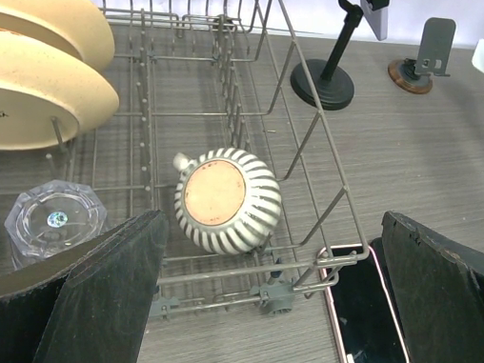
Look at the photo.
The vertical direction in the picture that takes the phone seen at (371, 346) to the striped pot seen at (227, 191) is up.
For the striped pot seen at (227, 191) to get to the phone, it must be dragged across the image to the right.
